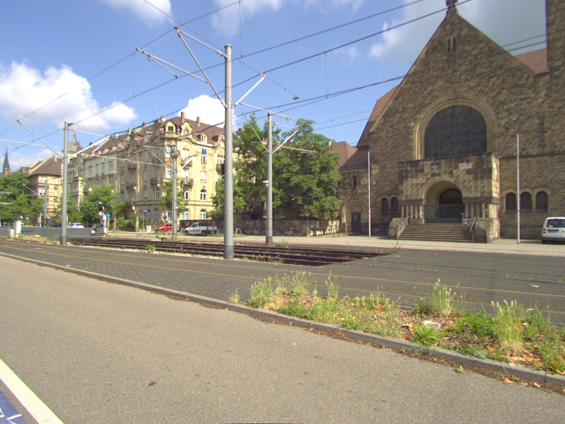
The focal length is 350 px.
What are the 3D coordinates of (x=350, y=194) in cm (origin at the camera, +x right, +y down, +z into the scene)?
(755, -196, 3978)

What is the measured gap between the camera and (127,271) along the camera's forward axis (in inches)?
357

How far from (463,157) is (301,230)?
15.7m

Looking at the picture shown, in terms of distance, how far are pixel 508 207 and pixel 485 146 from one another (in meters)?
5.64

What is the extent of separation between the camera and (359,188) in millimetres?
39126

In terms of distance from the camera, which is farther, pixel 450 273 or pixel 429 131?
pixel 429 131

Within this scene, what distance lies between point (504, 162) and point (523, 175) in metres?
1.82

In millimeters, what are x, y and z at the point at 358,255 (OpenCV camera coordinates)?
(2971, 1662, 13924)

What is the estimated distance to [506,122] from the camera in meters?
30.9

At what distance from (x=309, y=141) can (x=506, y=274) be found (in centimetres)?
2954

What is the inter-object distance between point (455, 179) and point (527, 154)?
604cm

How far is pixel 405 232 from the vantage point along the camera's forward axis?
31134 mm

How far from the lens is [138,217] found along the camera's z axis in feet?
219

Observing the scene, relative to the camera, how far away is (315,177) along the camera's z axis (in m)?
35.3

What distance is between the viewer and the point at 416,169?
31.9m

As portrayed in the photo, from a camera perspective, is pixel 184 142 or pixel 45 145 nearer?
pixel 45 145

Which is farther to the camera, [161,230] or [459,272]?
[161,230]

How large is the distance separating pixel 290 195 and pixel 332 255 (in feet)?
73.0

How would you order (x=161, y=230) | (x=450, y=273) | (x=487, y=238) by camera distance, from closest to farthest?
1. (x=450, y=273)
2. (x=487, y=238)
3. (x=161, y=230)

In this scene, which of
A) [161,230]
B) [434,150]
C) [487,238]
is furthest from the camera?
[161,230]

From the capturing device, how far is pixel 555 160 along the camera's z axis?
1137 inches

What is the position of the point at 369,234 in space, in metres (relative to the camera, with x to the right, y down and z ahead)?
(7.78, 1.96, 32.07)

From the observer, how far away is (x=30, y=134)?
20.1m
